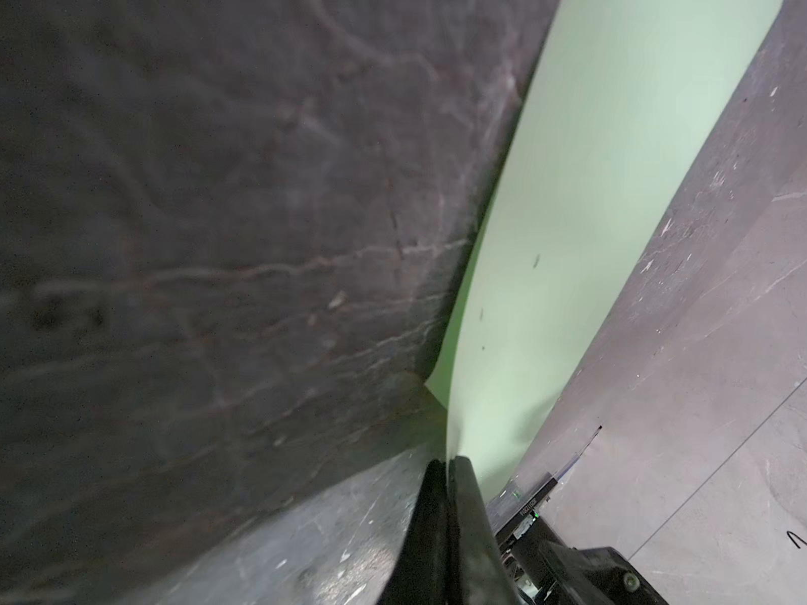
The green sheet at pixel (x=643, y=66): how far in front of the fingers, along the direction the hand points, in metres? ~0.020 m
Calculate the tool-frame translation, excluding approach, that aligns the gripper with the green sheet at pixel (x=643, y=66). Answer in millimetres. right 41 mm, up 94 mm
